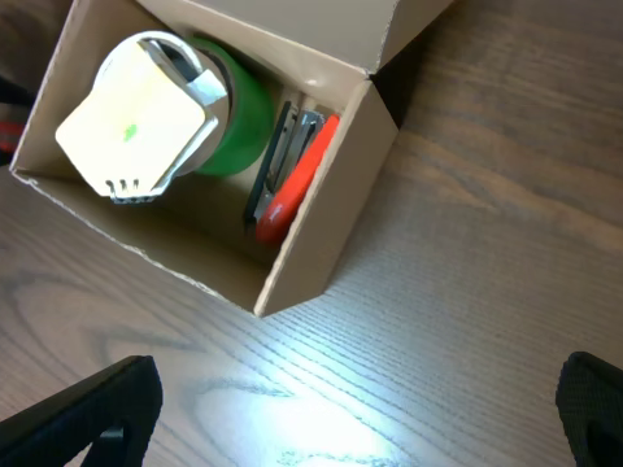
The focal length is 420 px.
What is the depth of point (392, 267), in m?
0.299
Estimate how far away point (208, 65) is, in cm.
25.8
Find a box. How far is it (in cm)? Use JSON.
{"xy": [321, 43], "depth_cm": 20.6}
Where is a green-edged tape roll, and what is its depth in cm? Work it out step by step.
Pixel: (248, 131)
Endpoints: (231, 57), (237, 173)
Apparent span = sqrt((237 - 231)**2 + (173 - 57)**2) = 116 px
Physical span ~ 8.2 cm
Depth = focal length * physical span / apparent span = 420 * 8.2 / 116 = 29.7 cm
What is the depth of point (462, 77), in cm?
29.0
